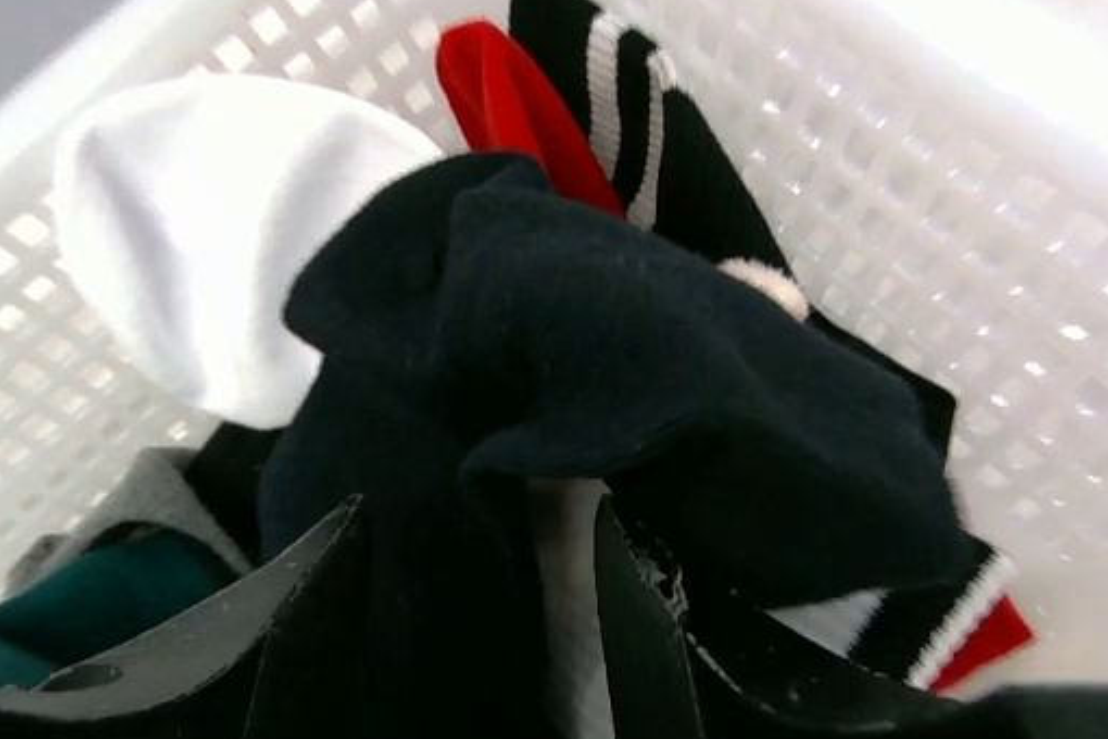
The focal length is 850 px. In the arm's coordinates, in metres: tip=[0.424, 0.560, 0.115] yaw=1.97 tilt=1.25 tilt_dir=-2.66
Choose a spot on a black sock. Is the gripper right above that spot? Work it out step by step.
Black sock: at (633, 368)
Going straight down, the gripper lands at: (480, 511)
Error right in the image ≈ 0.029 m
Error up in the image ≈ 0.008 m
Image right, in the arm's axes = (cos(yaw), sin(yaw)) = (cos(1.97), sin(1.97)) = (-0.389, 0.921)
Image up, in the arm's axes = (-sin(yaw), cos(yaw)) = (-0.921, -0.389)
Move = error right · image right + error up · image up = 0.029 · (-0.389, 0.921) + 0.008 · (-0.921, -0.389) = (-0.019, 0.024) m
Goal = tip + move = (0.424, 0.560) + (-0.019, 0.024) = (0.405, 0.584) m
Length of the move = √((-0.019)² + 0.024²) = 0.031 m
Lined up (within 0.02 m)? 0.031 ≥ 0.02, so no
